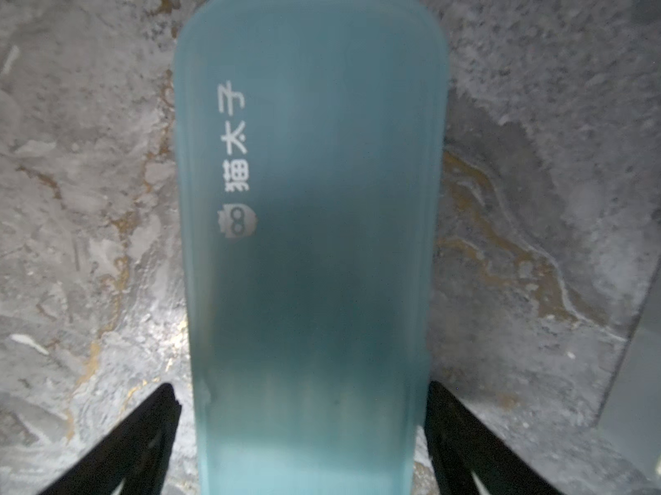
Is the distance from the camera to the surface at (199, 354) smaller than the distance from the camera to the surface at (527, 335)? yes
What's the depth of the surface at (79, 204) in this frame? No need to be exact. 9 cm
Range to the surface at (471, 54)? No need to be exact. 9 cm
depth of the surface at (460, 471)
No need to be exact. 9 cm
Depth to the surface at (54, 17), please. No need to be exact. 8 cm
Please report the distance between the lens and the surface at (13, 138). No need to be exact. 8 cm
